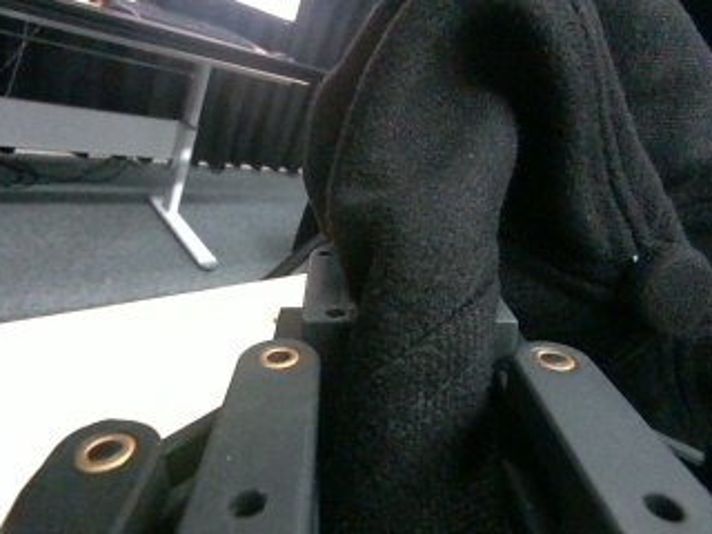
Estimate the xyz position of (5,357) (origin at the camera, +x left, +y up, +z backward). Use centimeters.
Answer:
(30.7, -7.9, -40.9)

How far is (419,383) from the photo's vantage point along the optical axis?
7.1 cm

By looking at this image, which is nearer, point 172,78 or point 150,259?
point 150,259

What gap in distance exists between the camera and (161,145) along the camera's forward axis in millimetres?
1659

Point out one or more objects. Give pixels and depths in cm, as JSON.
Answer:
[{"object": "black fabric", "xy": [450, 256], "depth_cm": 7.7}]

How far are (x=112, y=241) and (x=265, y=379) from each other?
1.709 meters

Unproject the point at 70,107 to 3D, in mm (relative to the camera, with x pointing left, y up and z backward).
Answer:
(866, 482, -1420)

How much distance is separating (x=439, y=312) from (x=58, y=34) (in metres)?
1.917

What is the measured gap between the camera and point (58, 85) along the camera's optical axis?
1635mm

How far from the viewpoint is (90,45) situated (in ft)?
5.263

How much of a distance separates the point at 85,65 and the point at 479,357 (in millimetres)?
1987

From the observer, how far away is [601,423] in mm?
61

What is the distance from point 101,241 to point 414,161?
1.696m

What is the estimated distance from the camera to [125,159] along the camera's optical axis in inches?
83.46

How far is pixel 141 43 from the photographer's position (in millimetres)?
984

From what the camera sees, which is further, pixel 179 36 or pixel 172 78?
pixel 172 78

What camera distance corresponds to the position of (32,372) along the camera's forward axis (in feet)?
1.337
